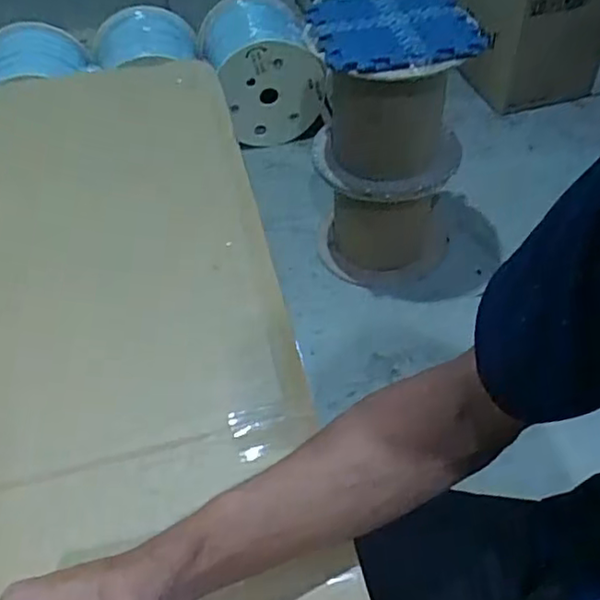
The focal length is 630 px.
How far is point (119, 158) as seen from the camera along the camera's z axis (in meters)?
1.111

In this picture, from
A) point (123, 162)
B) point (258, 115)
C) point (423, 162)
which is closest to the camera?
point (123, 162)

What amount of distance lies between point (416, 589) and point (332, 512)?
0.161 m

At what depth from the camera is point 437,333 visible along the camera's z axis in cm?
152.4

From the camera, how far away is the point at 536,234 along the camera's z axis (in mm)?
380

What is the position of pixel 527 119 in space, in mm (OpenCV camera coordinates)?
(737, -585, 2013)

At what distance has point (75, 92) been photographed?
0.987m

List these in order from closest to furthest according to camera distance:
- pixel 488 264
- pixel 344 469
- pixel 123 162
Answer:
pixel 344 469
pixel 123 162
pixel 488 264

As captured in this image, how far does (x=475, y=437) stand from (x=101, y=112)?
2.729 ft

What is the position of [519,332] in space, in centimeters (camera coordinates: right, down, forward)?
(13.2, 1.9, 37.7)

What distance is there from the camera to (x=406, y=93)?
1.323 metres

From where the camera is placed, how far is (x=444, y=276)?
163.4cm

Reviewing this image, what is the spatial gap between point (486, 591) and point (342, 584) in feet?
0.440

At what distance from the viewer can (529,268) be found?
37.6 cm

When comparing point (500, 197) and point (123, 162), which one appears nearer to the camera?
point (123, 162)

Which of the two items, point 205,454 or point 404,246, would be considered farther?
point 404,246

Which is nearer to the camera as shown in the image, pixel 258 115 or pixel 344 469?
pixel 344 469

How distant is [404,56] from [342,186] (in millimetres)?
337

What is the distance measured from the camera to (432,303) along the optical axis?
1.580m

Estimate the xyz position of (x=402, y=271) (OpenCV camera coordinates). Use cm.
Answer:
(27.1, -7.6, 165.8)

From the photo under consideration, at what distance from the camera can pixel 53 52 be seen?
177.2cm

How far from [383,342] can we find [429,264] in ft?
0.915

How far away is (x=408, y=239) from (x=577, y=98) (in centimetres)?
84.9
